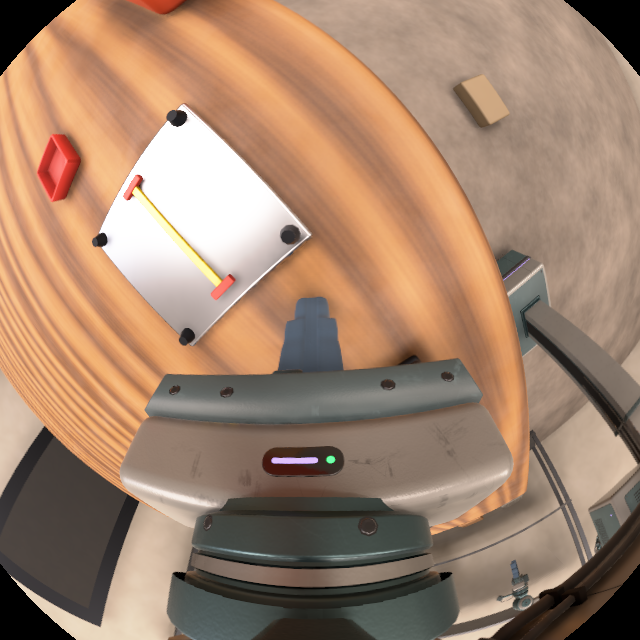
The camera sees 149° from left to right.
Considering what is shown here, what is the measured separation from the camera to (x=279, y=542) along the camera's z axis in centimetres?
2.8

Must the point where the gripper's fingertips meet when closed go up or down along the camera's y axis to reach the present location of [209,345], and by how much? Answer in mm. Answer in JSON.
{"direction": "down", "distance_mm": 27}

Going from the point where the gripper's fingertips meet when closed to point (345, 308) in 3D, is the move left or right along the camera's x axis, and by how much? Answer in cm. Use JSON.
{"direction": "right", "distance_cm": 2.2}

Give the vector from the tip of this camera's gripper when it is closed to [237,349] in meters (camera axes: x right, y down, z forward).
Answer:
(-0.060, 0.030, 0.018)

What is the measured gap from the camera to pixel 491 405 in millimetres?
216

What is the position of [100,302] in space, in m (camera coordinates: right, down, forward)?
(-0.209, -0.017, 0.163)

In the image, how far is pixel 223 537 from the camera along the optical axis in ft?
0.096

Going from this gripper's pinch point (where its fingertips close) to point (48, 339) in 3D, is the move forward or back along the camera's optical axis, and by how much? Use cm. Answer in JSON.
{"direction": "forward", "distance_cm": 2.8}

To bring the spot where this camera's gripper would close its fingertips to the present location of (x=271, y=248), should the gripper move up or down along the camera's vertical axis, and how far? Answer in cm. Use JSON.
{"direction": "up", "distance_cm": 3.6}

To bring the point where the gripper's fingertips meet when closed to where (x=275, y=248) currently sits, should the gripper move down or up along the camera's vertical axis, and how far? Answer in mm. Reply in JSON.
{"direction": "up", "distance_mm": 36}

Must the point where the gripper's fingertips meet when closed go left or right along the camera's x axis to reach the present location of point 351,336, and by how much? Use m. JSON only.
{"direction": "right", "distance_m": 0.028}

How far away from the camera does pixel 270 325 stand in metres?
0.171

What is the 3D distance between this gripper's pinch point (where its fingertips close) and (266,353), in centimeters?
5.2

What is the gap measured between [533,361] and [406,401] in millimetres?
1961

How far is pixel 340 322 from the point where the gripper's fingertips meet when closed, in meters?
0.021

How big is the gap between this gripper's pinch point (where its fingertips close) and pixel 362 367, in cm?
6.3

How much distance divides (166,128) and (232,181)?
6.6 centimetres

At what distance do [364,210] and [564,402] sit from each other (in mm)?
3148

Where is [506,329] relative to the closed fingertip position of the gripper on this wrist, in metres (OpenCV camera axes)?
(0.169, 0.015, 0.005)

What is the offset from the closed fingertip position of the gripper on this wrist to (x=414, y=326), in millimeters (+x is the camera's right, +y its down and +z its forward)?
(74, 11, 5)
